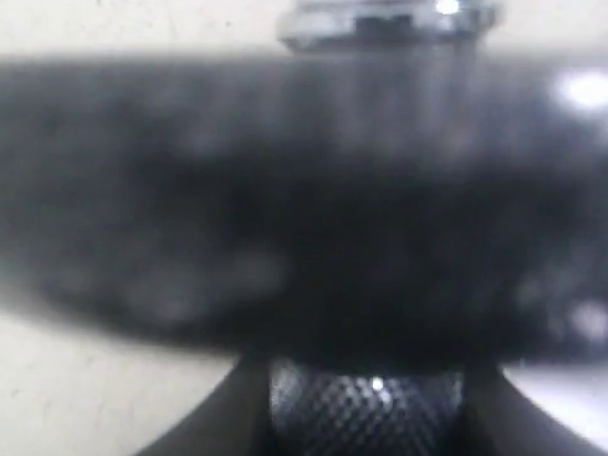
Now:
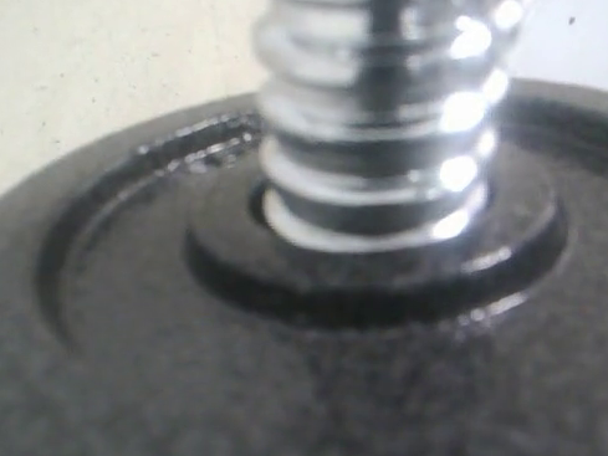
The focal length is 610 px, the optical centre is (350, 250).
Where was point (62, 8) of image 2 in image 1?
out of view
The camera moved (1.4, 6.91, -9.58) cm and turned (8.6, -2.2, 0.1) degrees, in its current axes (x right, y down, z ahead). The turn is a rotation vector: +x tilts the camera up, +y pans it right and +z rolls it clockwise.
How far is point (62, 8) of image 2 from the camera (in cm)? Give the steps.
Match in image 1: out of view, so can't triangulate
Depth ~ 26.8 cm
